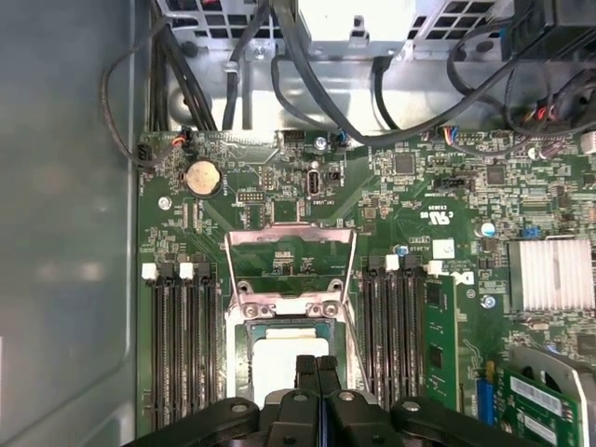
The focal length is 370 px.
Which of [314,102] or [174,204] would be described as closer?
[174,204]

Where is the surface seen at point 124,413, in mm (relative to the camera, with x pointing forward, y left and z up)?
(204, 96, -103)

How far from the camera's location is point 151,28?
0.211m

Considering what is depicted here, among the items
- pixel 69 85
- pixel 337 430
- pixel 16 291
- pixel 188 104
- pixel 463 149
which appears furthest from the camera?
pixel 188 104

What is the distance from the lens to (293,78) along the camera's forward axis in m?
0.244

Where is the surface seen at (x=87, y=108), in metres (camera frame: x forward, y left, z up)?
(0.168, 0.096, 0.055)

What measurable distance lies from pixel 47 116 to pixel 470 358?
9.73 inches

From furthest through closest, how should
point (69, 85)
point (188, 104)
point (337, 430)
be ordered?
point (188, 104) > point (69, 85) > point (337, 430)

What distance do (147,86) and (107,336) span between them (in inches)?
6.15

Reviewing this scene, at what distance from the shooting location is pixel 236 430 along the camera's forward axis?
0.096m

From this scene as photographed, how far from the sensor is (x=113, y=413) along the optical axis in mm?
190

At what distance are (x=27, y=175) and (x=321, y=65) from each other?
18.6 centimetres

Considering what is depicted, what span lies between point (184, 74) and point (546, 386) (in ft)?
0.862

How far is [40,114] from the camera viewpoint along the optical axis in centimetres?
13.2

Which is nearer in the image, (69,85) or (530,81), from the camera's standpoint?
(69,85)

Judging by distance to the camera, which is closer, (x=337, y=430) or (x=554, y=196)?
(x=337, y=430)

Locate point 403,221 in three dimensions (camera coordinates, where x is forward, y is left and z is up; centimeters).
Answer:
(22.6, -6.6, 0.4)

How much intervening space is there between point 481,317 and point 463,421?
14.5 centimetres

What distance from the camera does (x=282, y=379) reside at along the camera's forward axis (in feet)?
0.677

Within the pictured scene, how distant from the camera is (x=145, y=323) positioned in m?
0.214

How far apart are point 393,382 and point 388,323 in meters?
0.034

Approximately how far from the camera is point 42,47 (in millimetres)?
135

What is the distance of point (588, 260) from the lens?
21.8 cm
